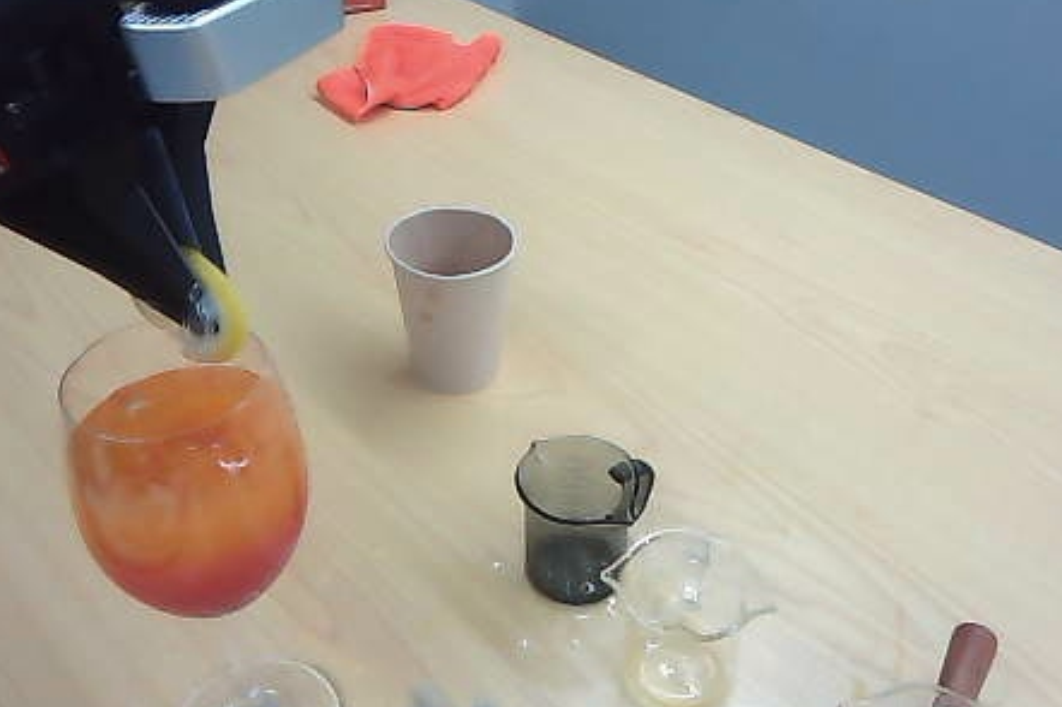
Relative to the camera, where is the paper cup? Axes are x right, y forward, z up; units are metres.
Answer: (-0.069, 0.664, 0.034)
